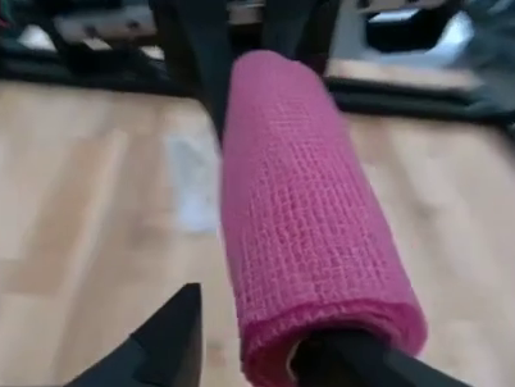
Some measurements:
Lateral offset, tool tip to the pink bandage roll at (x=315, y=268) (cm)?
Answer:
right: 1.0 cm
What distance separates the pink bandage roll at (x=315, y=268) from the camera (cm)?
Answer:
7.8 cm
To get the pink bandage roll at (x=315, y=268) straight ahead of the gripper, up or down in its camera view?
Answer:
up
